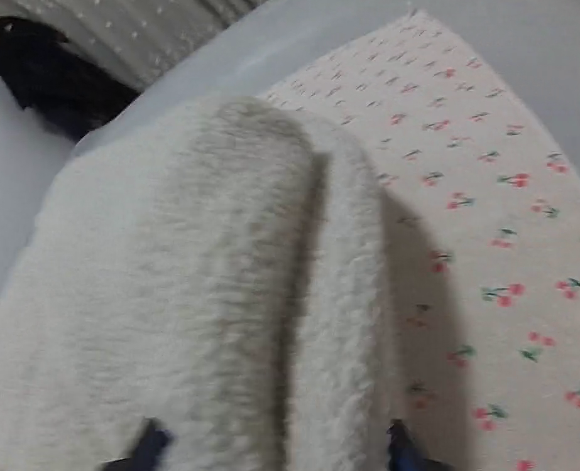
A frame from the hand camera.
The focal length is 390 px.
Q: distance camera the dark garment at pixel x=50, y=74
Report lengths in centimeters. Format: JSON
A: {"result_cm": 184.5}
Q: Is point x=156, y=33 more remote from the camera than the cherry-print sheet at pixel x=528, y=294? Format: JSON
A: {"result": true}
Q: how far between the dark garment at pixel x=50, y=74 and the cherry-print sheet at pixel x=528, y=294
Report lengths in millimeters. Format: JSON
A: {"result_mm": 2487}
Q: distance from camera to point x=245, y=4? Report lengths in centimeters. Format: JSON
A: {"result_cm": 186.3}
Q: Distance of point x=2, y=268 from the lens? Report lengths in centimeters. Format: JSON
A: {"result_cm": 155.8}
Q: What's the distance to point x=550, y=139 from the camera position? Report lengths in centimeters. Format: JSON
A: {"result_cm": 20.1}
